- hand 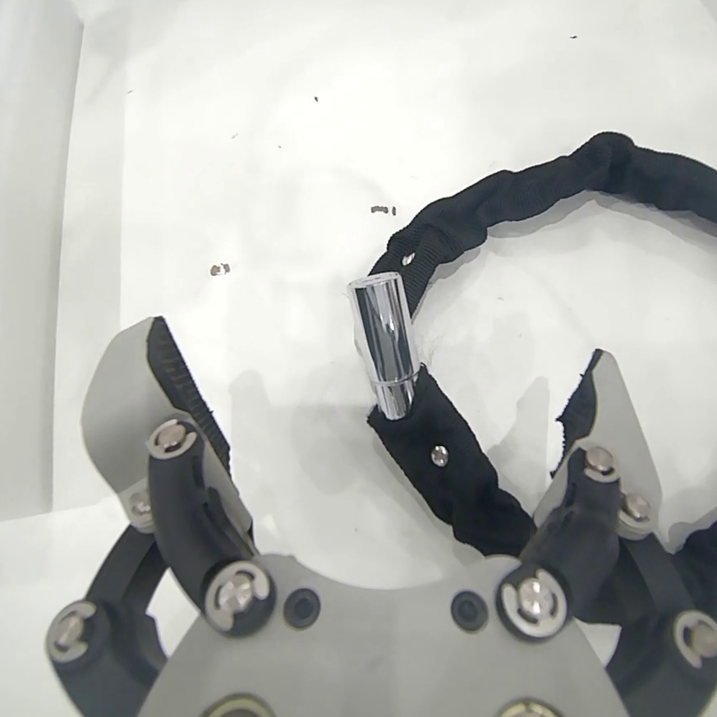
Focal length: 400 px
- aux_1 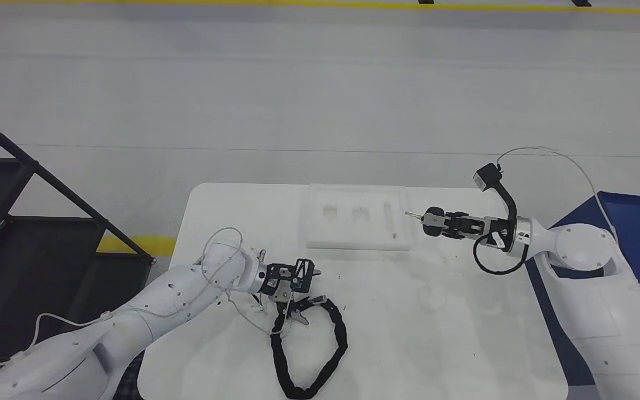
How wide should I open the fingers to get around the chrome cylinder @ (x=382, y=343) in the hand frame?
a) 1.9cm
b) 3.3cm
a
